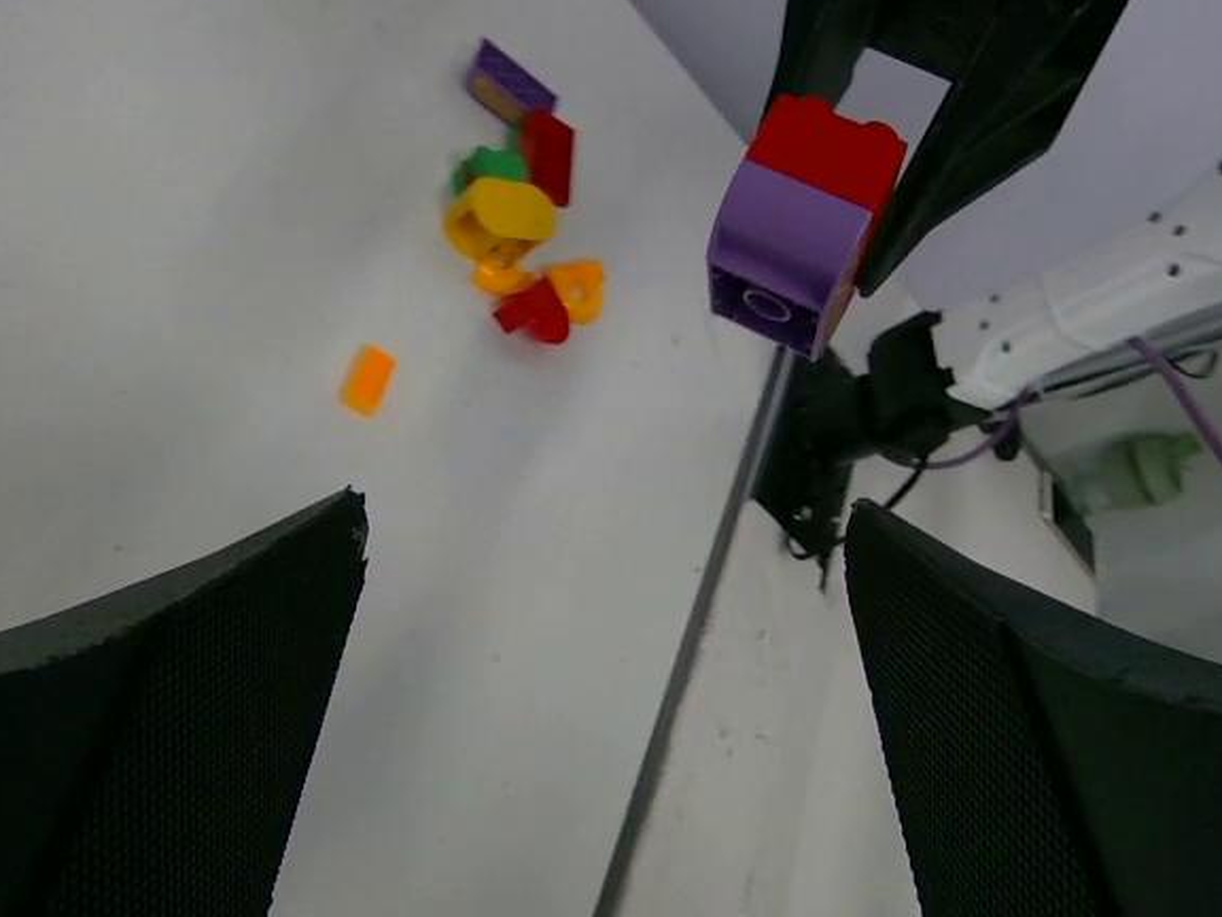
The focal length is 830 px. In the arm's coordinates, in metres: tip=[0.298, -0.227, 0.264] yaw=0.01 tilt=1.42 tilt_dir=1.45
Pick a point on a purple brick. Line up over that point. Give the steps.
Purple brick: at (781, 255)
Going straight down, the gripper lands at: (190, 687)
Offset right in the image ≈ 0.033 m
Offset up in the image ≈ 0.063 m
Image right, in the arm's axes = (cos(yaw), sin(yaw)) = (cos(0.01), sin(0.01)) = (1.000, 0.010)
Image up, in the arm's axes = (-sin(yaw), cos(yaw)) = (-0.010, 1.000)
Move = offset right * image right + offset up * image up = 0.033 * (1.000, 0.010) + 0.063 * (-0.010, 1.000) = (0.032, 0.063) m
Target = tip + move = (0.298, -0.227) + (0.032, 0.063) = (0.330, -0.164) m
Distance to move = sqrt(0.032^2 + 0.063^2) = 0.071 m
Lined up to begin with (within 0.02 m)? 0.071 >= 0.02, so no
